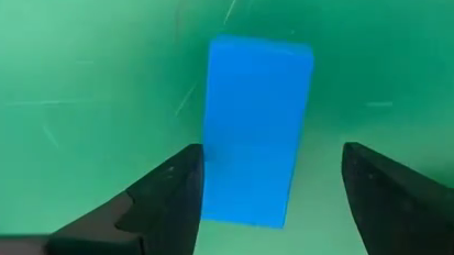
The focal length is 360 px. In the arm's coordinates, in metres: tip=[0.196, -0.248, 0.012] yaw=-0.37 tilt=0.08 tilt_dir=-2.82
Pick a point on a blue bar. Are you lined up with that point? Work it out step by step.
Blue bar: at (256, 145)
Going straight down, the gripper lands at: (269, 160)
Gap right in the picture ≈ -0.004 m
Gap up in the picture ≈ 0.008 m
Picture right, in the arm's axes = (cos(yaw), sin(yaw)) = (cos(-0.37), sin(-0.37)) = (0.932, -0.362)
Picture up, in the arm's axes = (-sin(yaw), cos(yaw)) = (0.362, 0.932)
Move = gap right × picture right + gap up × picture up = -0.004 × (0.932, -0.362) + 0.008 × (0.362, 0.932) = (-0.001, 0.009) m
Target = tip + move = (0.196, -0.248) + (-0.001, 0.009) = (0.195, -0.239) m
Length of the move = √((-0.001)² + 0.009²) = 0.009 m
Lined up (within 0.02 m)? 0.009 < 0.02, so yes
